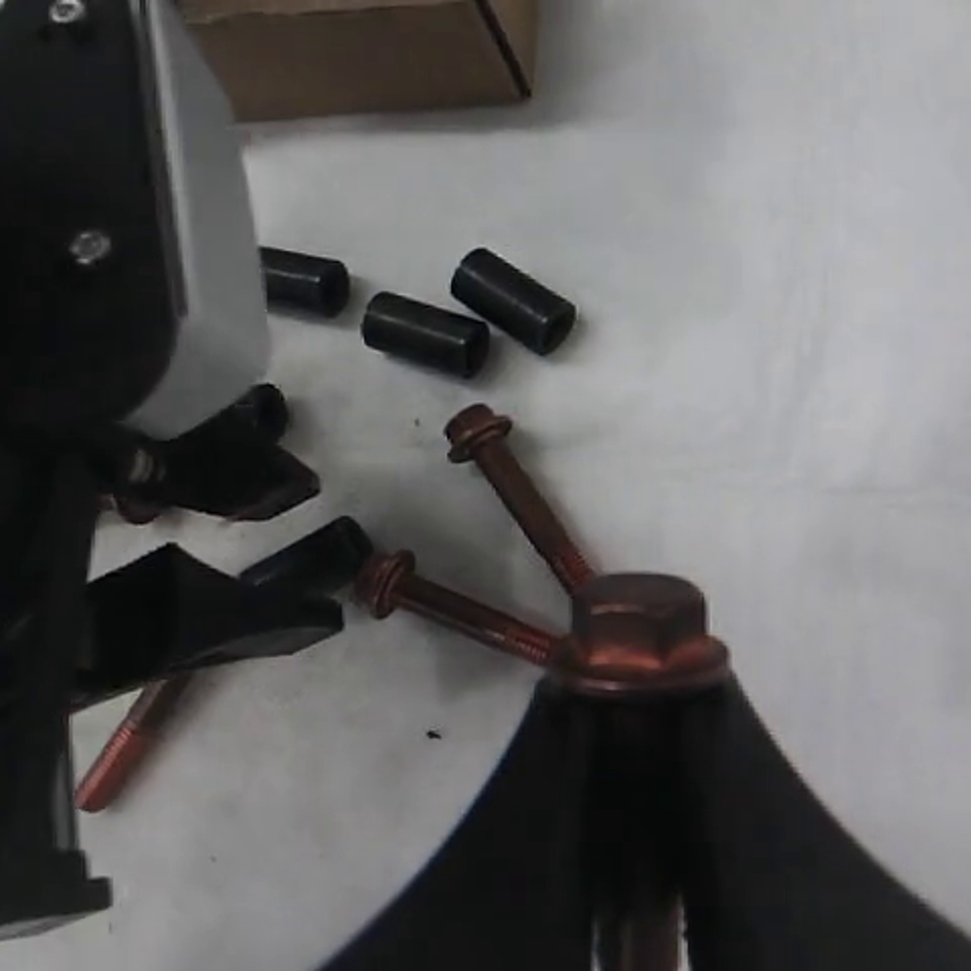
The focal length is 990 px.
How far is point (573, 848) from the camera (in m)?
0.080
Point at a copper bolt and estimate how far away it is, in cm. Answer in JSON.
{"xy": [476, 433], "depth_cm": 27.4}
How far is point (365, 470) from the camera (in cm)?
29.3
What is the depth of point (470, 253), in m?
0.285
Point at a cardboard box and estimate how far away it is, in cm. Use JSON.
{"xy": [292, 59], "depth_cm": 29.2}
